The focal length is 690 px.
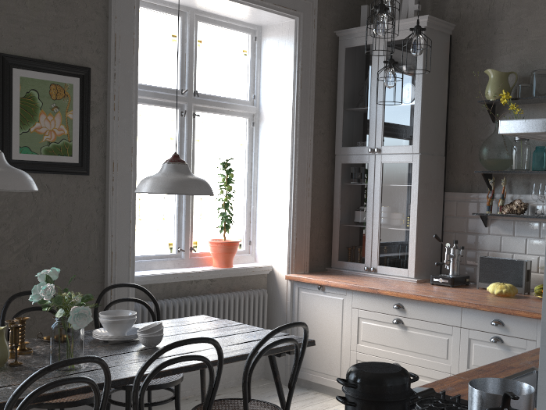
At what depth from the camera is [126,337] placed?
3.32m

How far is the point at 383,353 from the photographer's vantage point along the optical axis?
4588 millimetres

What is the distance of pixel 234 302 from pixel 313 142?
4.55 feet

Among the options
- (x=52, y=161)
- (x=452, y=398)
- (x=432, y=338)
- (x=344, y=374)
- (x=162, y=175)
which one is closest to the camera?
(x=452, y=398)

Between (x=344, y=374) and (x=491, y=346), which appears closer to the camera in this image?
(x=491, y=346)

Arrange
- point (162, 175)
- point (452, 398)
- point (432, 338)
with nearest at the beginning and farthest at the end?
point (452, 398), point (162, 175), point (432, 338)

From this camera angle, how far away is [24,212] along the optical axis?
3835mm

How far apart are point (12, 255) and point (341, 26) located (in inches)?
125

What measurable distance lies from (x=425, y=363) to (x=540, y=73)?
204cm

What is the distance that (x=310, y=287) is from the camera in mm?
5078

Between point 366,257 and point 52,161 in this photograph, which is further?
point 366,257

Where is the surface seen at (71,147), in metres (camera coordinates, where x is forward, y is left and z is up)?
(4.01, 1.14, 0.32)

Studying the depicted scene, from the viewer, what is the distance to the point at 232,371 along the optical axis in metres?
5.19

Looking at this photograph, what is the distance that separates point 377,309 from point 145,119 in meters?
5.29

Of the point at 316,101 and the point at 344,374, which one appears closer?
the point at 344,374

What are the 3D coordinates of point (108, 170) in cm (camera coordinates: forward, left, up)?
(415, 97, 20)

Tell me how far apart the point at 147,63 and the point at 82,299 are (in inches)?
258

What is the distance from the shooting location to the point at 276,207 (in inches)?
211

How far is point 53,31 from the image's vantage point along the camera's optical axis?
3.92 m

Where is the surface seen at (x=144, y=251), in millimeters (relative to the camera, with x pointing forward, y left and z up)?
(9061, 1671, -612)

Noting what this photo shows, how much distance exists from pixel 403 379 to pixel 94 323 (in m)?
2.55

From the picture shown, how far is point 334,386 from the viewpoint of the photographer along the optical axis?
490 cm

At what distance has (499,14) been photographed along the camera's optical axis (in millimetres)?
4940
